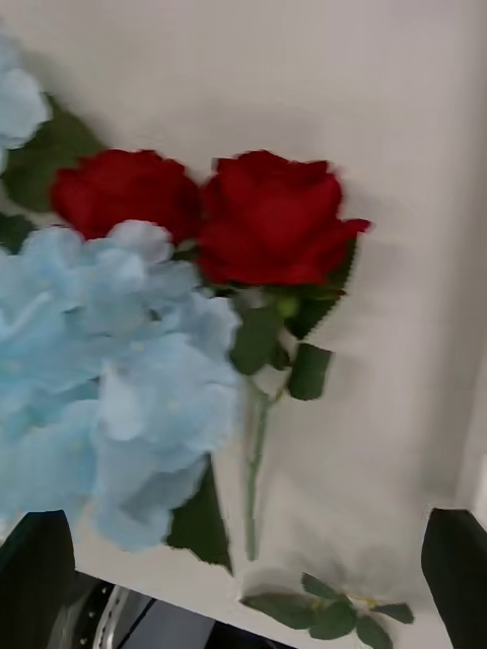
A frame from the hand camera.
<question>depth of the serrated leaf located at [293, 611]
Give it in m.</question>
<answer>The camera is 0.336 m from the serrated leaf located at [293, 611].</answer>
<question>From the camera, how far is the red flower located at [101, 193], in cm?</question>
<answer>I'd estimate 20.5 cm.</answer>
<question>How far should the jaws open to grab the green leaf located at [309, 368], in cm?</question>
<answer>2.0 cm wide.</answer>
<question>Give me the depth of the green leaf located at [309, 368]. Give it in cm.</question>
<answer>It's about 24.0 cm away.</answer>
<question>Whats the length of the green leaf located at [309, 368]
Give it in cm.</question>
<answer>Probably 3.5 cm.</answer>
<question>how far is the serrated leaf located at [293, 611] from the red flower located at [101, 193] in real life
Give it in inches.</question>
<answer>Estimated: 14.1 in.</answer>
